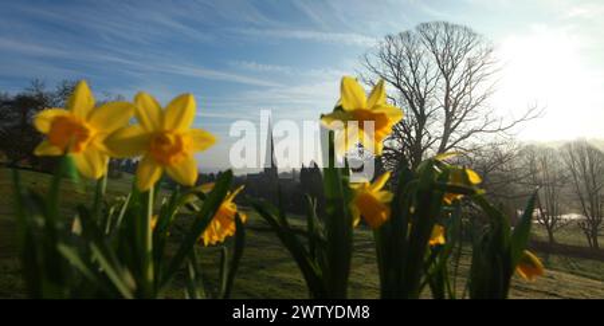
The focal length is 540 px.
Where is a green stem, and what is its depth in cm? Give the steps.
Pixel: (148, 246)
Opposite edges: (148, 295), (152, 187)
Size in pixels = sqrt((152 - 148)**2 + (295 - 187)**2) = 108 px
Actual size ~ 6.9 cm
Distance = focal length * actual size / size in pixels = 540 * 6.9 / 108 = 34.5 cm
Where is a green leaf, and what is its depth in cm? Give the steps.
Pixel: (199, 223)
Opposite edges: (163, 285), (231, 172)
Size in pixels = sqrt((231 - 163)**2 + (285 - 172)**2) = 132 px
Actual size ~ 8.9 cm
Distance = focal length * actual size / size in pixels = 540 * 8.9 / 132 = 36.4 cm
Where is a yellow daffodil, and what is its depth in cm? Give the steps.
Pixel: (163, 141)
Opposite edges: (112, 153), (207, 132)
Size in pixels = sqrt((207 - 112)**2 + (153 - 132)**2) = 97 px
Actual size ~ 6.1 cm
Distance = focal length * actual size / size in pixels = 540 * 6.1 / 97 = 34.0 cm
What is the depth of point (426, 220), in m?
0.364
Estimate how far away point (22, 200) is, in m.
0.271
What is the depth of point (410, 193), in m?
0.385
